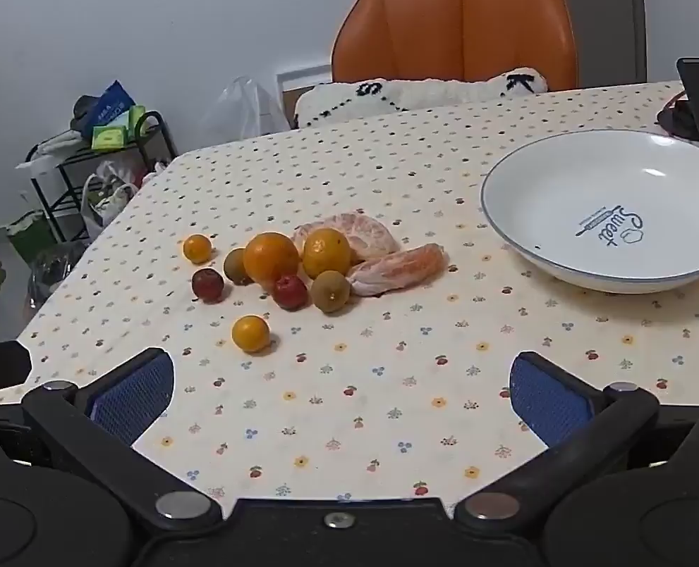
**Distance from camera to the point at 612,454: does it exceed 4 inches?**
no

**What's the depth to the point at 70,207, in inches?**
88.1 inches

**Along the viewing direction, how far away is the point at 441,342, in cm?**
32.4 centimeters

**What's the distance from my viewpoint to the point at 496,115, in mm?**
584 millimeters

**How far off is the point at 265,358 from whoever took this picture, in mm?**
348 millimeters

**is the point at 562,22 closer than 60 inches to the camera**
yes

